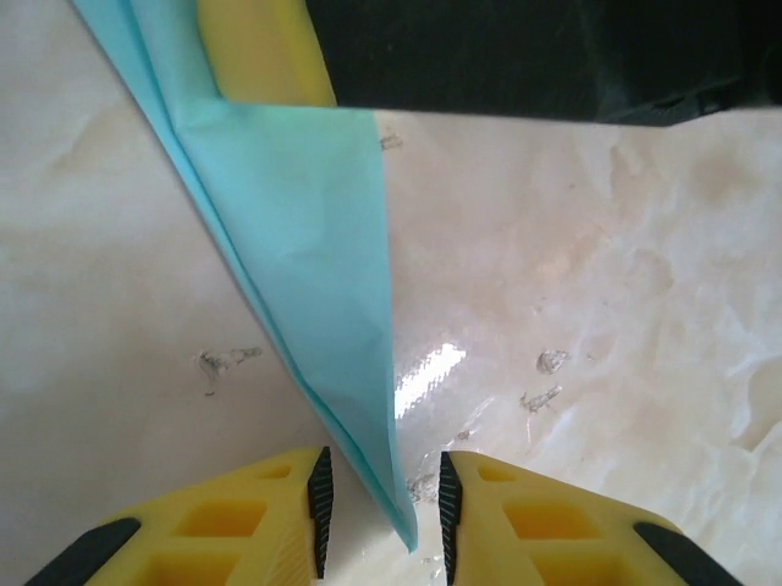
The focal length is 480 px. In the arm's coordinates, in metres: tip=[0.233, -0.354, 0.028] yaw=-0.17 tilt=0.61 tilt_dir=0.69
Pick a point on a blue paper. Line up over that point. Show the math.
Blue paper: pixel (284, 182)
Spot straight below the gripper: (362, 452)
Offset right in the picture ≈ -0.017 m
Offset up in the picture ≈ 0.057 m
Picture right, in the arm's axes = (cos(yaw), sin(yaw)) = (cos(-0.17), sin(-0.17)) = (0.986, -0.169)
Picture up, in the arm's axes = (-sin(yaw), cos(yaw)) = (0.169, 0.986)
Move = offset right * picture right + offset up * picture up = -0.017 * (0.986, -0.169) + 0.057 * (0.169, 0.986) = (-0.007, 0.059) m
Goal = tip + move = (0.233, -0.354) + (-0.007, 0.059) = (0.226, -0.295) m
Distance to move = sqrt((-0.007)^2 + 0.059^2) = 0.059 m
Lined up before the move (within 0.02 m)? 0.059 >= 0.02, so no
